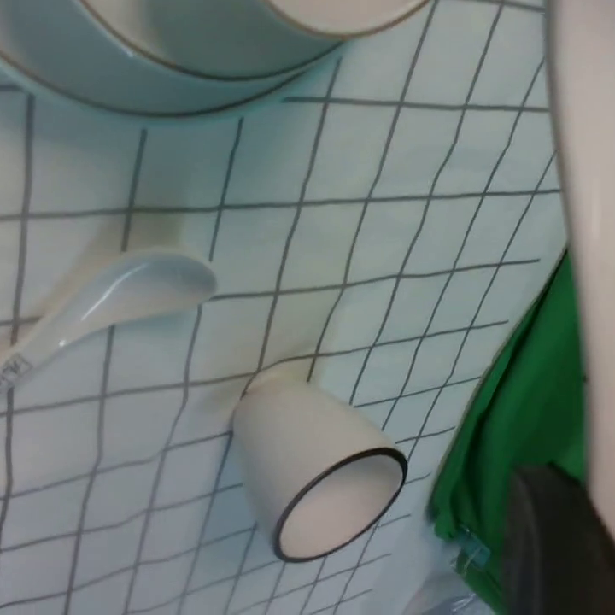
How much is the width of the cup located at (322, 462)?
4 inches.
Which object has the greater depth, the plate located at (37, 37) or the spoon located at (155, 283)?
The spoon.
